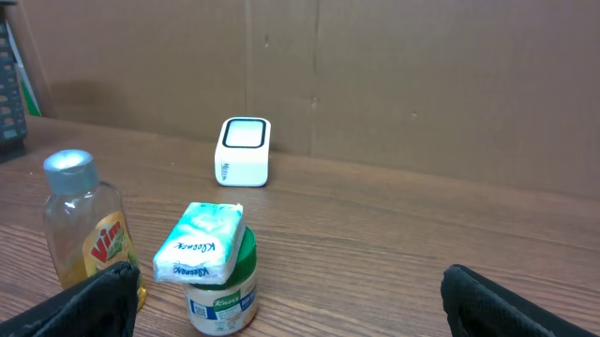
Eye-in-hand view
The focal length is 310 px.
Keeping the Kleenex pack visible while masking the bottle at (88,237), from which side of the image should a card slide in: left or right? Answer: left
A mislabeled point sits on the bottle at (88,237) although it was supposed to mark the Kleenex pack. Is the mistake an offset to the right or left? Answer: left
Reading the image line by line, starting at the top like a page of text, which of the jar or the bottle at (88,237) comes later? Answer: the jar
